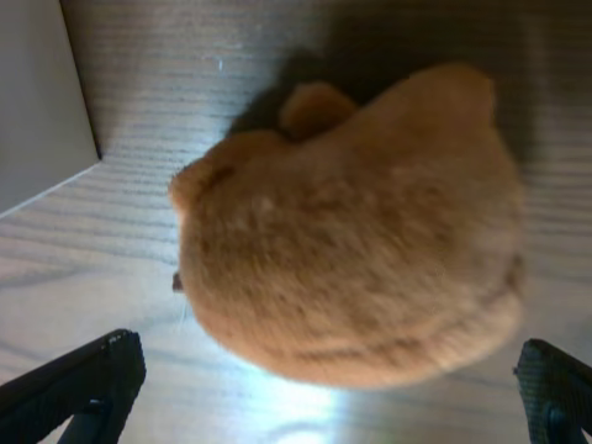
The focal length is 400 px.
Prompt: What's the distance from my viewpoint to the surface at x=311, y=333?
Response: The surface at x=311, y=333 sits about 0.094m away.

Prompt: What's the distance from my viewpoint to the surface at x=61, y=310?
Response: The surface at x=61, y=310 sits about 0.226m away.

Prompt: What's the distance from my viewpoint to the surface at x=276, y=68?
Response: The surface at x=276, y=68 sits about 0.151m away.

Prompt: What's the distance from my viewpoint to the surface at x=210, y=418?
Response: The surface at x=210, y=418 sits about 0.248m away.

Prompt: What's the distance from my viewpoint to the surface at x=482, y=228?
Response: The surface at x=482, y=228 sits about 0.095m away.

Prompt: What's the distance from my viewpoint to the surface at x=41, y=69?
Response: The surface at x=41, y=69 sits about 0.146m away.

